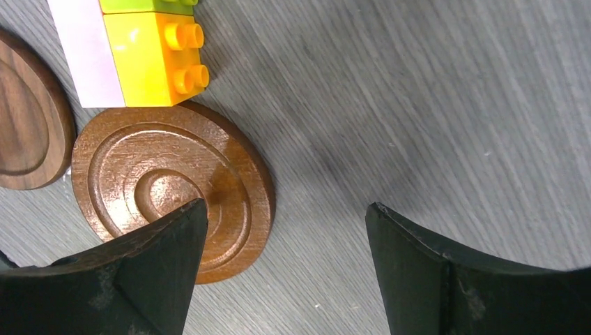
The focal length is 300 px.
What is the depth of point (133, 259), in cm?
8.1
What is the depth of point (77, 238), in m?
0.193
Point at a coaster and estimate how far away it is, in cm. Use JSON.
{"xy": [163, 156], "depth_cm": 14.8}
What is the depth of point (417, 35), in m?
0.119
